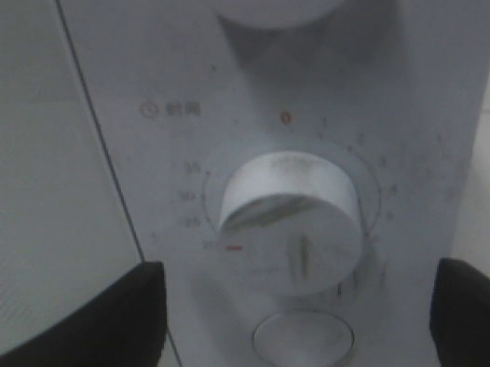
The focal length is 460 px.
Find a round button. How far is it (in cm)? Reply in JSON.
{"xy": [304, 339], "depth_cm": 16.4}
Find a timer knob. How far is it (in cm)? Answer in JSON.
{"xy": [288, 224], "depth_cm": 11.1}
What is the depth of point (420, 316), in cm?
15.8
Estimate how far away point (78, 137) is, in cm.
11.7
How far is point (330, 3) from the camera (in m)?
0.081
